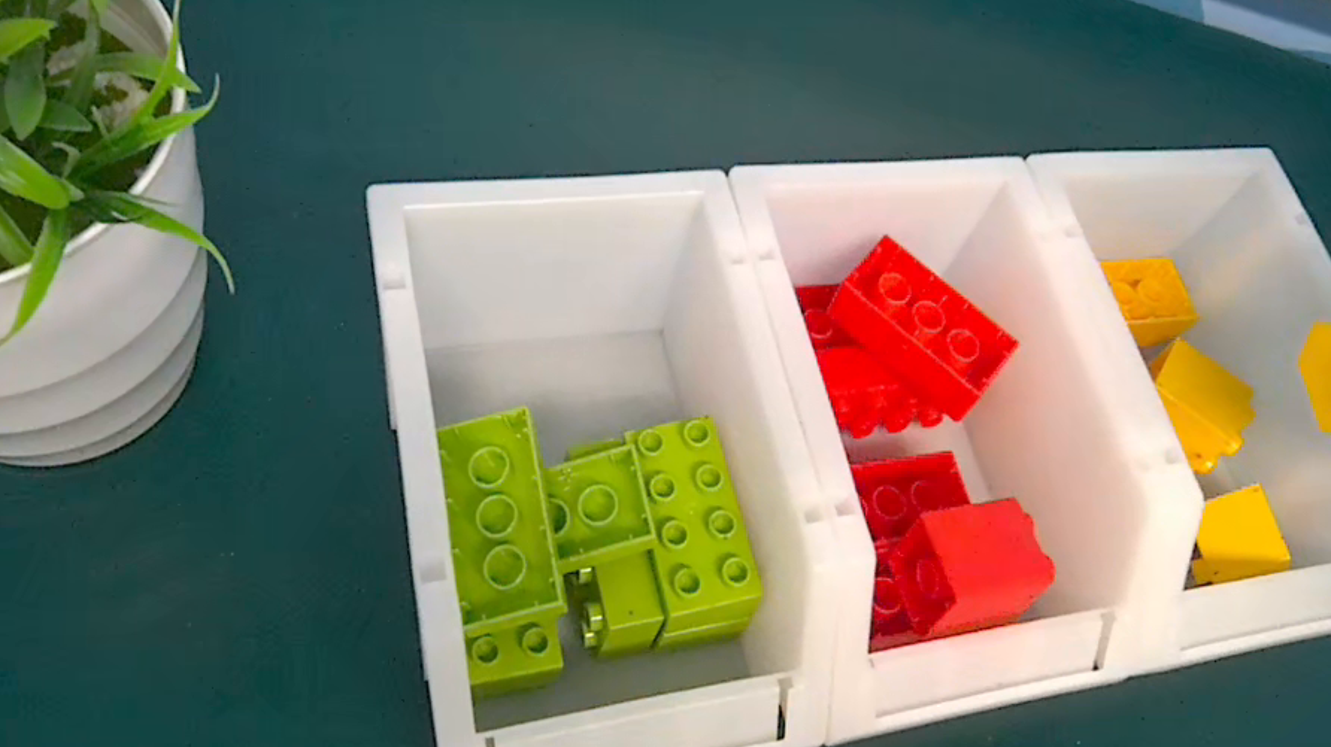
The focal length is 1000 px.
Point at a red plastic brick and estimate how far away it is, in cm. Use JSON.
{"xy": [894, 306], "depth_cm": 37.4}
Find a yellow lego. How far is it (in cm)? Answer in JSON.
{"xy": [1212, 406], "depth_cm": 40.3}
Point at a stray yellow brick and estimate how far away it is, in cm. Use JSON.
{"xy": [1242, 549], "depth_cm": 38.9}
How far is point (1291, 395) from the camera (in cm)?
40.2
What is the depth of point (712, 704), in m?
0.30
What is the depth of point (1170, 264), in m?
0.44
